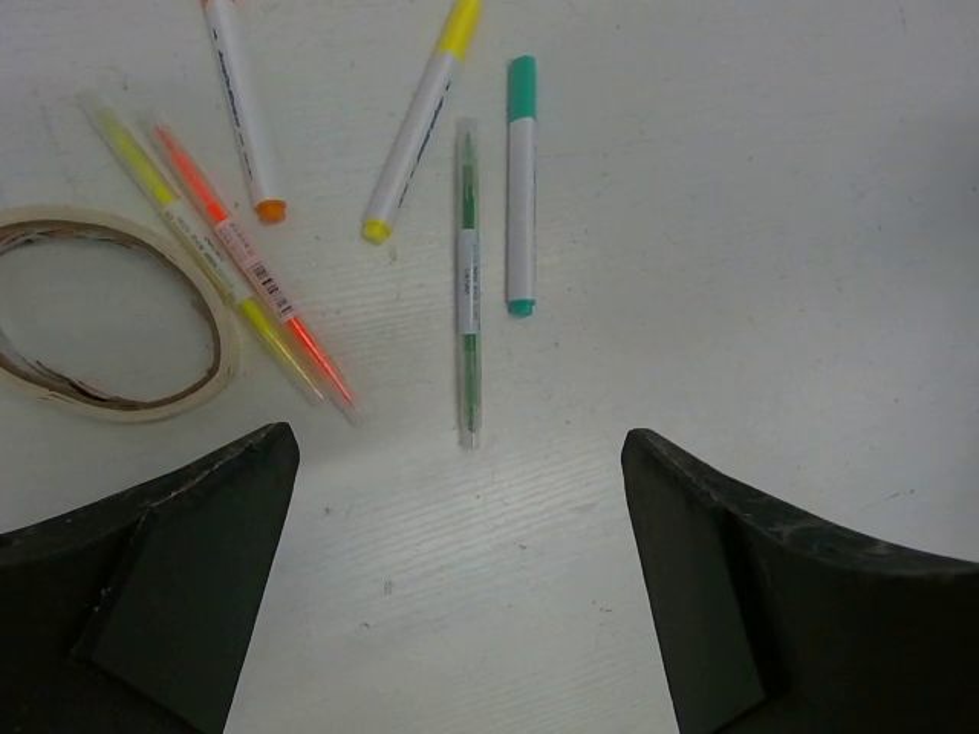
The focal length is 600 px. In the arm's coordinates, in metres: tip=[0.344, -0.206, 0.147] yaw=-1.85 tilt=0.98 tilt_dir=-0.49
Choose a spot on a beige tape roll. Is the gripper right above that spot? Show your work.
Beige tape roll: at (28, 225)
Going straight down, the gripper lands at: (382, 425)
Error right in the picture ≈ -0.136 m
Error up in the picture ≈ 0.075 m
Picture right, in the arm's axes = (cos(yaw), sin(yaw)) = (cos(-1.85), sin(-1.85)) = (-0.276, -0.961)
Picture up, in the arm's axes = (-sin(yaw), cos(yaw)) = (0.961, -0.276)
Move = error right × picture right + error up × picture up = -0.136 × (-0.276, -0.961) + 0.075 × (0.961, -0.276) = (0.110, 0.110) m
New position = tip + move = (0.344, -0.206) + (0.110, 0.110) = (0.454, -0.096) m
Length of the move = √(0.110² + 0.110²) = 0.156 m
Lined up (within 0.02 m)? 0.156 ≥ 0.02, so no
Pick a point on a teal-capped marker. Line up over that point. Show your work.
Teal-capped marker: at (522, 176)
Going straight down, the gripper lands at: (382, 425)
Error right in the picture ≈ 0.062 m
Error up in the picture ≈ 0.118 m
Picture right, in the arm's axes = (cos(yaw), sin(yaw)) = (cos(-1.85), sin(-1.85)) = (-0.276, -0.961)
Picture up, in the arm's axes = (-sin(yaw), cos(yaw)) = (0.961, -0.276)
Move = error right × picture right + error up × picture up = 0.062 × (-0.276, -0.961) + 0.118 × (0.961, -0.276) = (0.096, -0.092) m
New position = tip + move = (0.344, -0.206) + (0.096, -0.092) = (0.440, -0.298) m
Length of the move = √(0.096² + (-0.092)²) = 0.133 m
Lined up to begin with (within 0.02 m)? 0.133 ≥ 0.02, so no
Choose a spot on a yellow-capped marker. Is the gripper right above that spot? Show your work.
Yellow-capped marker: at (461, 26)
Going straight down, the gripper lands at: (382, 425)
Error right in the picture ≈ 0.031 m
Error up in the picture ≈ 0.184 m
Picture right, in the arm's axes = (cos(yaw), sin(yaw)) = (cos(-1.85), sin(-1.85)) = (-0.276, -0.961)
Picture up, in the arm's axes = (-sin(yaw), cos(yaw)) = (0.961, -0.276)
Move = error right × picture right + error up × picture up = 0.031 × (-0.276, -0.961) + 0.184 × (0.961, -0.276) = (0.168, -0.081) m
New position = tip + move = (0.344, -0.206) + (0.168, -0.081) = (0.512, -0.287) m
Length of the move = √(0.168² + (-0.081)²) = 0.187 m
Lined up (within 0.02 m)? 0.187 ≥ 0.02, so no
